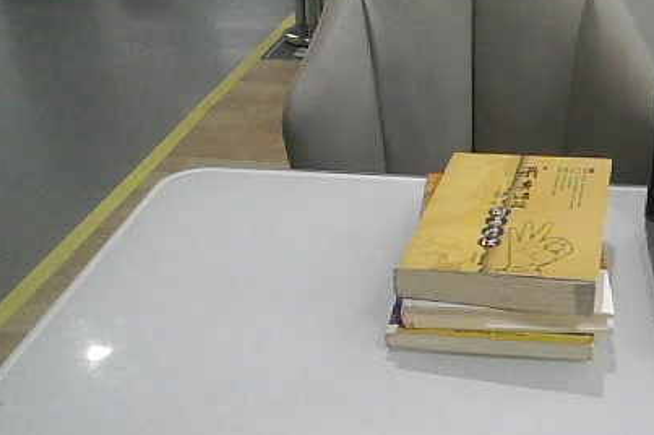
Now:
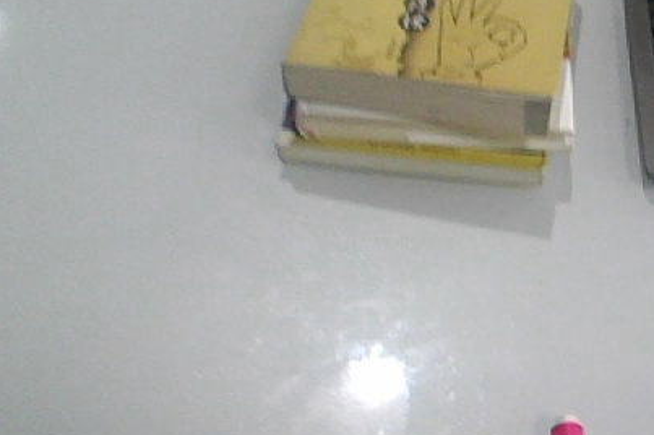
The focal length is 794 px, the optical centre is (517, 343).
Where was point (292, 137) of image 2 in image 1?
[398, 327]
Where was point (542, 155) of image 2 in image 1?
[591, 335]
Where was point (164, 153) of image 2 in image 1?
[297, 345]
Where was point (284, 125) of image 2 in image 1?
[391, 321]
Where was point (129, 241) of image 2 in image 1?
[268, 402]
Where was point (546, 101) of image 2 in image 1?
[590, 285]
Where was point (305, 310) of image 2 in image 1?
out of view
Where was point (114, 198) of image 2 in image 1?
[258, 375]
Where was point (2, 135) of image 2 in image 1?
[176, 336]
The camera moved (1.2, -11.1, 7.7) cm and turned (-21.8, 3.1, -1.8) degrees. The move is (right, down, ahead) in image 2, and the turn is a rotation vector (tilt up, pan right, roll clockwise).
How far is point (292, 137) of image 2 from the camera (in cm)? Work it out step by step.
Same point in image 1: (398, 327)
Lens distortion: small
Without the rotation = (398, 327) rotated by (21.8, -3.1, 1.8) degrees = (346, 0)
Disparity in y = 0 - 137 = -137 px
Pixels from centre = 0 - 343 = -343 px
Depth = (focal length · move down - pixels from centre · move ahead) / disparity = (794 · (-11.1) - (-343) · 7.7) / (-137) = (-8813.4 - (-2641.1)) / (-137) = -6172.3 / (-137) = 45.1 cm
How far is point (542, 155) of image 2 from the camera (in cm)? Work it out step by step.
Same point in image 1: (591, 335)
Lens distortion: small
Without the rotation = (591, 335) rotated by (21.8, -3.1, 1.8) degrees = (557, 19)
Disparity in y = 19 - 155 = -136 px
Pixels from centre = 19 - 343 = -324 px
Depth = (focal length · move down - pixels from centre · move ahead) / disparity = (794 · (-11.1) - (-324) · 7.7) / (-136) = (-8813.4 - (-2494.8)) / (-136) = -6318.6 / (-136) = 46.5 cm
